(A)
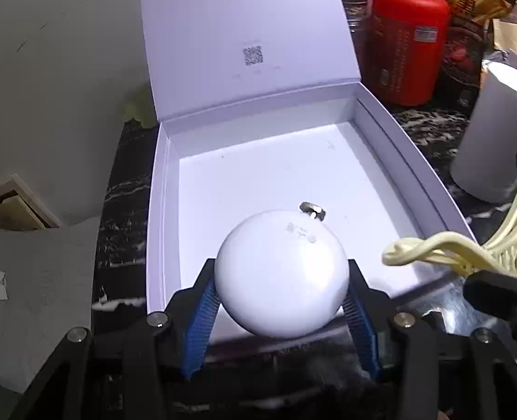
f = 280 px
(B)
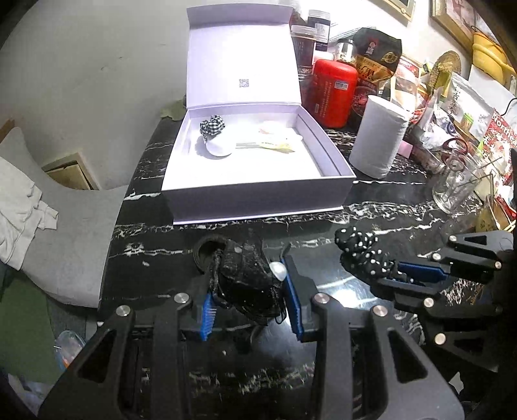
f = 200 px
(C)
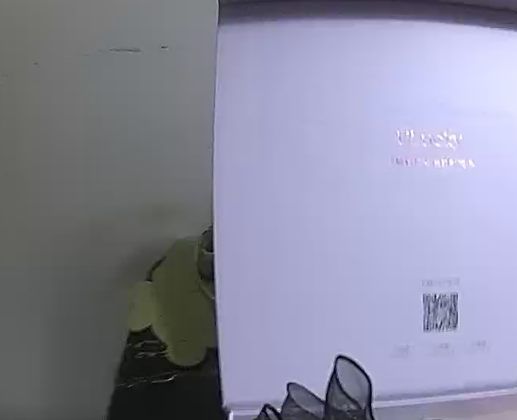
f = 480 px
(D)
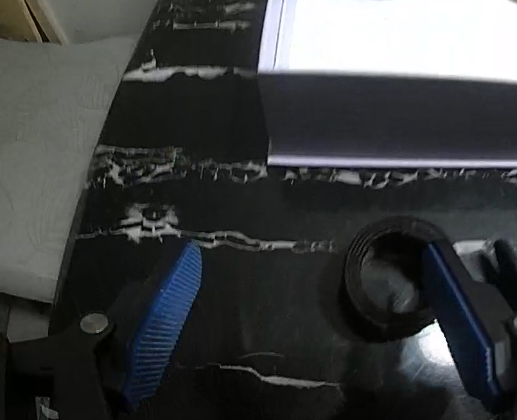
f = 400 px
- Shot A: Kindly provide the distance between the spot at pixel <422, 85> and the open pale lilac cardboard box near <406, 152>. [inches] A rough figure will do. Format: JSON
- {"estimate_in": 6}
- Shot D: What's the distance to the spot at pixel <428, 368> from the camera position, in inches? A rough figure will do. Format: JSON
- {"estimate_in": 5}
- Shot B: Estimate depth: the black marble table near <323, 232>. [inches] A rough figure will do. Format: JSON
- {"estimate_in": 9}
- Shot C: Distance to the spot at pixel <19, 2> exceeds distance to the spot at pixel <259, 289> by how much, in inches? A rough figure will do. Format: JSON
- {"estimate_in": 5}
